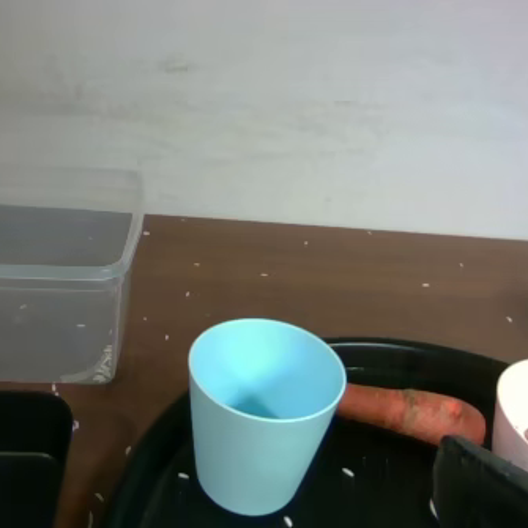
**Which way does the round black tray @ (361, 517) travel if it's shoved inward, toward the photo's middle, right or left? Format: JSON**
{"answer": "left"}

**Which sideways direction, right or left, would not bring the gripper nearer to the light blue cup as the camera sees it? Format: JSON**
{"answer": "left"}

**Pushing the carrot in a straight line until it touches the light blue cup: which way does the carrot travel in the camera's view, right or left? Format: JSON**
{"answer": "left"}

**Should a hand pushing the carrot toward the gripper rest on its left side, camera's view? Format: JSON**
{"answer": "no"}

